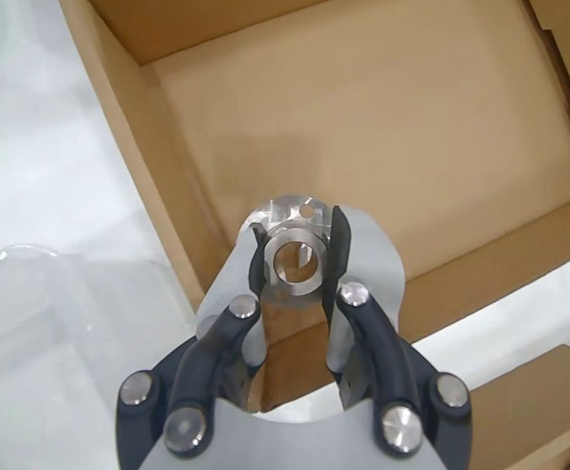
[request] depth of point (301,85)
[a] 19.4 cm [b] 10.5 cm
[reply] a
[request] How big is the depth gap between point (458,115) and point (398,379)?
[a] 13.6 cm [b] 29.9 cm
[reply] a
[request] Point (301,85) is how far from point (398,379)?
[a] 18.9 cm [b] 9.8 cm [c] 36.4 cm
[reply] a
